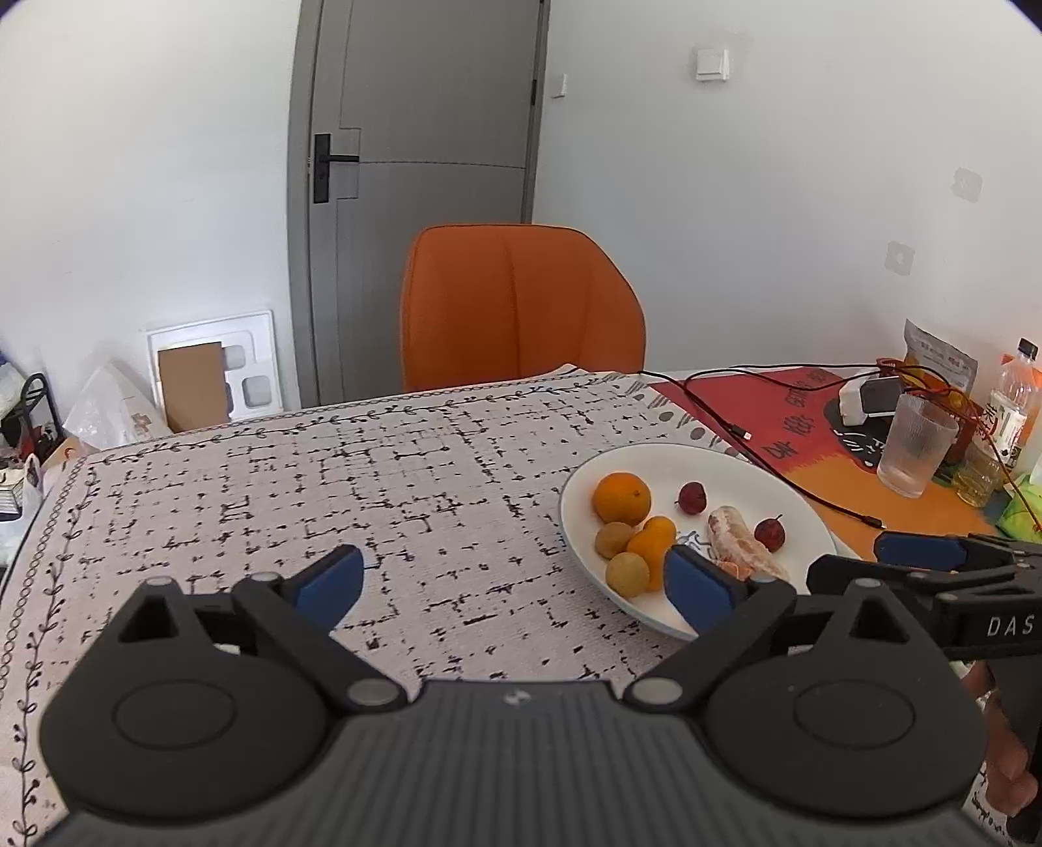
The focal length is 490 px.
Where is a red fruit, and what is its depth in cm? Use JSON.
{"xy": [692, 495], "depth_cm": 36.1}
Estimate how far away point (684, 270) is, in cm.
111.8
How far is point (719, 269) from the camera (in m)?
1.02
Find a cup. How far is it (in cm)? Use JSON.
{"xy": [924, 430], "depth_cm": 39.0}
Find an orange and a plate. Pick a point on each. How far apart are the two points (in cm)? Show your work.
Orange: at (620, 495), depth ~ 33.2 cm
Plate: at (736, 483), depth ~ 37.5 cm
Gap in the image plane ~ 11.1 cm
Depth gap = 37.5 - 33.2 = 4.3 cm
Distance = sqrt(gap in the image plane**2 + depth gap**2) = sqrt(11.1**2 + 4.3**2) = 11.9 cm
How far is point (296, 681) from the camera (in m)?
0.06
